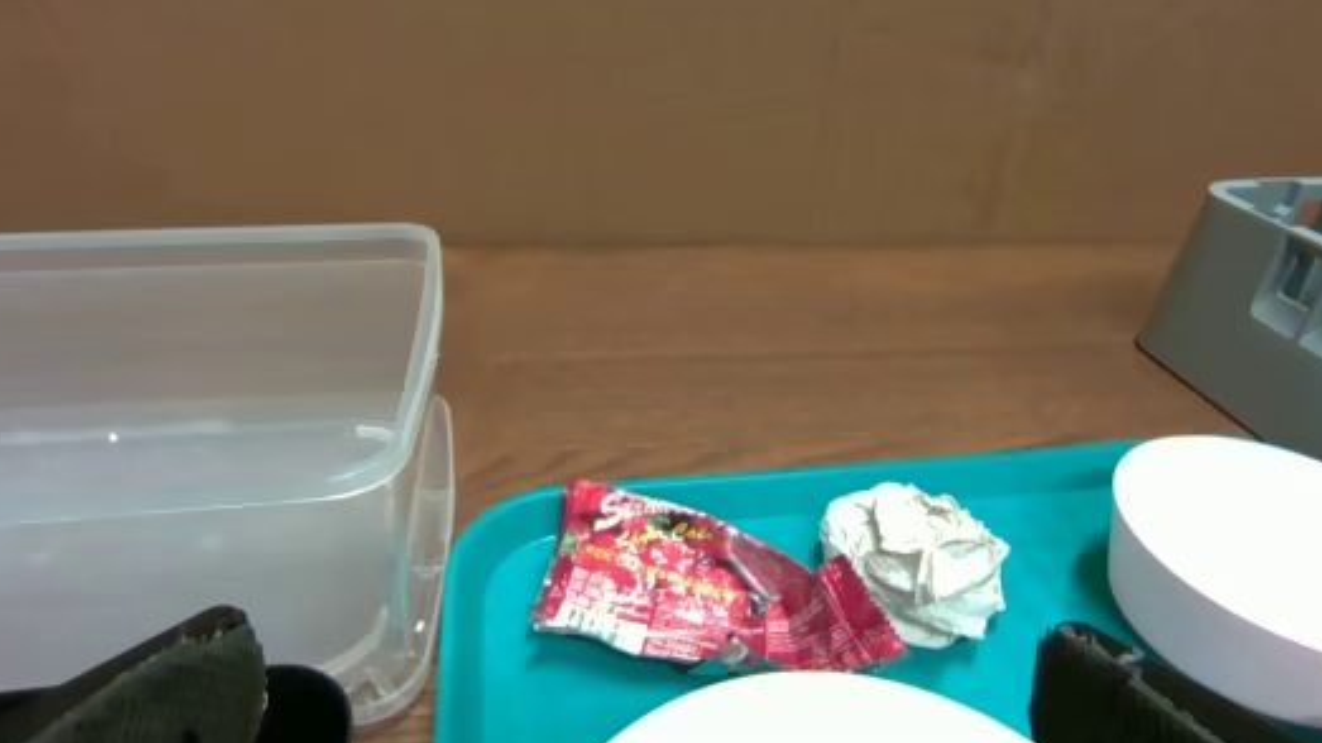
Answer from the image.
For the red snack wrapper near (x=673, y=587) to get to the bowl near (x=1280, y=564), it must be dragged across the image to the right.
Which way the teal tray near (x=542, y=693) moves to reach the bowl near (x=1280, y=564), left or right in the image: right.
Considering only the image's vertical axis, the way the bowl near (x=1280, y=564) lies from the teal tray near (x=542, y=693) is up.
